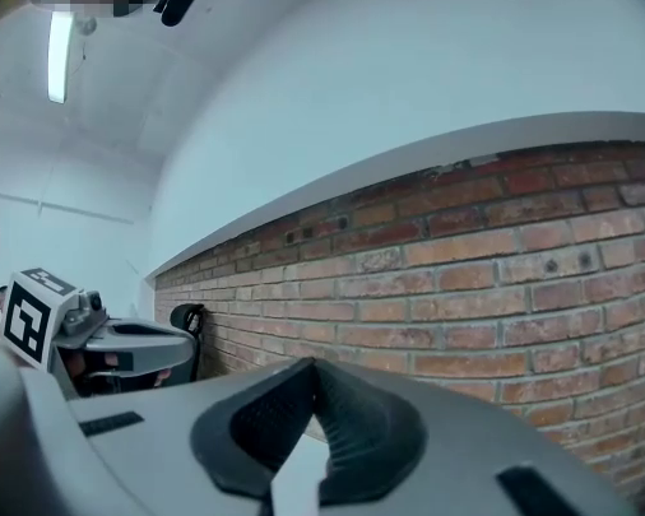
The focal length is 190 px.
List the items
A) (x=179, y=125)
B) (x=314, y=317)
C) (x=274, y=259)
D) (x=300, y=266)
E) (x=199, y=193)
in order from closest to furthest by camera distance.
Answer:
(x=314, y=317)
(x=300, y=266)
(x=274, y=259)
(x=199, y=193)
(x=179, y=125)

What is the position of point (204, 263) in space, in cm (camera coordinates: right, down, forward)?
(-65.4, 2.3, 97.4)

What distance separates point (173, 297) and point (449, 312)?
1711mm

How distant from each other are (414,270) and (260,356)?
1.885 ft

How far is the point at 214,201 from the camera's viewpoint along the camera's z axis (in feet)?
2.213

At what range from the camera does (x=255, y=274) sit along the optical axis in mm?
693

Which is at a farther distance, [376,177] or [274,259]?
[274,259]

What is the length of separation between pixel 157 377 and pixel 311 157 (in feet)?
1.562

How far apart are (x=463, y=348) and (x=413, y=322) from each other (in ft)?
0.371

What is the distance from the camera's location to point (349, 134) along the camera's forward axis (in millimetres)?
356

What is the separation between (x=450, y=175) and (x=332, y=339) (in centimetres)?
48.5

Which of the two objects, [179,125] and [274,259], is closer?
[274,259]

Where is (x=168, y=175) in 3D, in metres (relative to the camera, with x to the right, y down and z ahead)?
(-1.436, -0.795, 1.462)

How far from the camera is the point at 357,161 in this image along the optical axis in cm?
34.3

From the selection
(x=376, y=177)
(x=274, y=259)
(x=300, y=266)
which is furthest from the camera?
(x=274, y=259)

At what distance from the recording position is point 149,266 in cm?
142.4

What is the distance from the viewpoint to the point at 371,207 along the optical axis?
0.466m

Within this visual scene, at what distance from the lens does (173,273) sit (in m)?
1.327

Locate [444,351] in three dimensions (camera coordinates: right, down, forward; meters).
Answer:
(0.245, 0.185, 0.324)

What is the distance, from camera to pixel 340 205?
0.518 metres

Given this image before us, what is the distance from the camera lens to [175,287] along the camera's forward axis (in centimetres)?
127.6

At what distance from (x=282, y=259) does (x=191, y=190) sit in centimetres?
72.3

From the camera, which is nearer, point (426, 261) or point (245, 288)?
point (426, 261)
